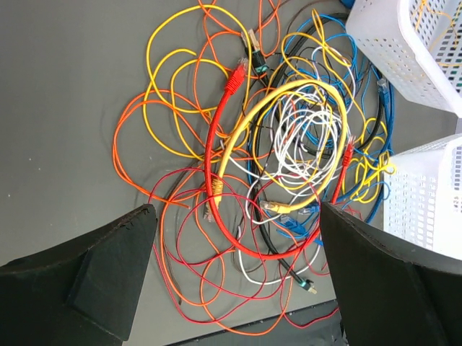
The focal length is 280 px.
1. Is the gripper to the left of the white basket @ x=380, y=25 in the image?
yes
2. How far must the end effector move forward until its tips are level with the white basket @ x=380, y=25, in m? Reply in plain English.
Moving straight along its axis, the tool tip reaches the level of the white basket @ x=380, y=25 after 0.236 m.
